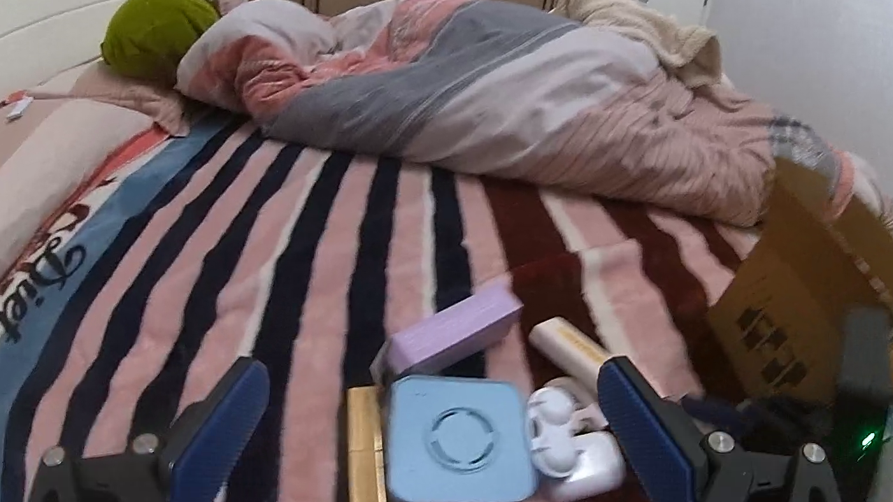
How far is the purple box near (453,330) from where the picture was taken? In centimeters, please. 23.9 cm.
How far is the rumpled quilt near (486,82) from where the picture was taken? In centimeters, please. 46.5 cm.
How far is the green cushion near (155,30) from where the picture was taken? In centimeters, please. 45.9 cm.
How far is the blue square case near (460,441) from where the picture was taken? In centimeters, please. 19.5 cm.
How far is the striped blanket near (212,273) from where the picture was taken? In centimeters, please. 30.0 cm.
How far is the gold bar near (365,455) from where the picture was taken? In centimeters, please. 19.6 cm.
